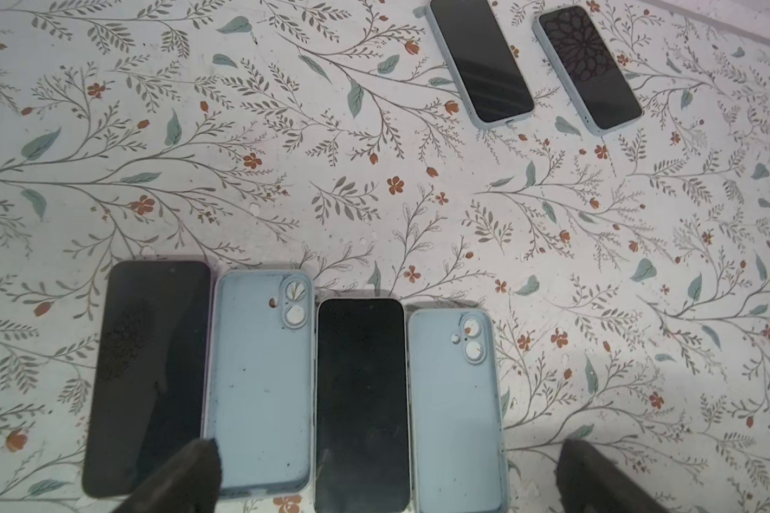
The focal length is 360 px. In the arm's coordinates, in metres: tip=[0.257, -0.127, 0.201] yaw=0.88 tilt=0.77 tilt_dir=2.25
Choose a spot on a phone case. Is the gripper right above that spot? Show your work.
Phone case: pixel (453, 384)
Spot straight below the gripper: (336, 400)
Error right in the image: about 0.095 m
Error up in the image: about 0.009 m
Image right, in the arm's axes = (cos(yaw), sin(yaw)) = (cos(0.88), sin(0.88)) = (0.637, 0.771)
Image up, in the arm's axes = (-sin(yaw), cos(yaw)) = (-0.771, 0.637)
Move = error right * image right + error up * image up = 0.095 * (0.637, 0.771) + 0.009 * (-0.771, 0.637) = (0.054, 0.079) m
New position = tip + move = (0.257, -0.127) + (0.054, 0.079) = (0.311, -0.048) m
Length of the move = sqrt(0.054^2 + 0.079^2) = 0.096 m
Lined up (within 0.02 m)? 0.096 >= 0.02, so no
